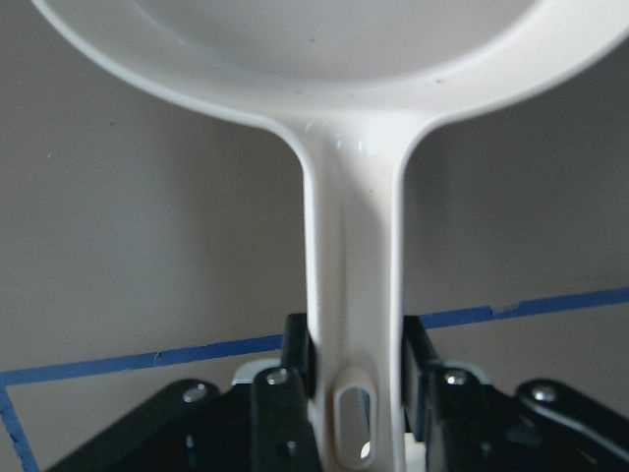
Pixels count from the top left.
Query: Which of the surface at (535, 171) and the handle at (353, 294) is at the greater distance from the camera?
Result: The surface at (535, 171) is more distant.
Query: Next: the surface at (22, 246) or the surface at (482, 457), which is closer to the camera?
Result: The surface at (482, 457), it seems.
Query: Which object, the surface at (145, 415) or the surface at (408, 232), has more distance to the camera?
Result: The surface at (408, 232), I'd say.
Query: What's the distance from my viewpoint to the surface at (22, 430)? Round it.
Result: It's roughly 10 inches from the lens.
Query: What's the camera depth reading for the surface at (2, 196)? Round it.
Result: Maybe 9 inches.
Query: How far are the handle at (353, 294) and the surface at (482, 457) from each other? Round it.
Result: About 3 inches, straight-line.
